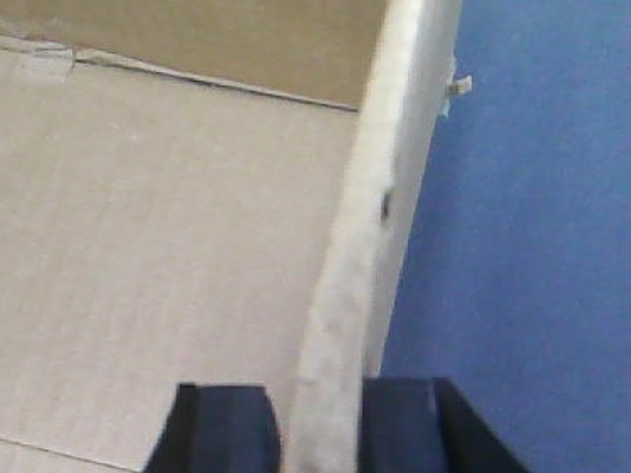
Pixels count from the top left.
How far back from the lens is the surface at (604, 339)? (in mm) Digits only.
457
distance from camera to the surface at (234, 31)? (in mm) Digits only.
295
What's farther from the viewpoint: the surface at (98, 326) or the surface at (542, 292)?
surface at (542, 292)
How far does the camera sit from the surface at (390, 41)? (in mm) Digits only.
105
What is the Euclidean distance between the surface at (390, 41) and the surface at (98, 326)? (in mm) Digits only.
216
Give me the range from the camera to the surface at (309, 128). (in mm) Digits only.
330
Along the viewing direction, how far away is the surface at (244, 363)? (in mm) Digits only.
290
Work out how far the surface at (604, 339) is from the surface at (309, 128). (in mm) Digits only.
227
